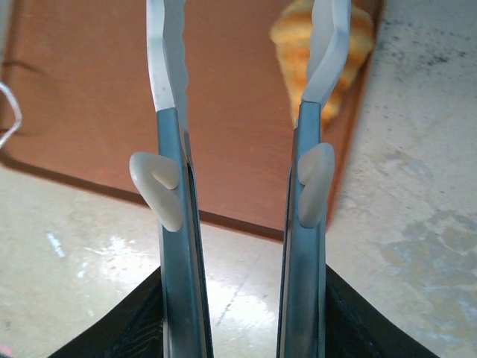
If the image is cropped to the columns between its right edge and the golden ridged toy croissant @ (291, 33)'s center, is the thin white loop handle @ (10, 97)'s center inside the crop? no
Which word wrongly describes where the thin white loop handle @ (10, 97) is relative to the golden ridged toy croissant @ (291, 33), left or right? right
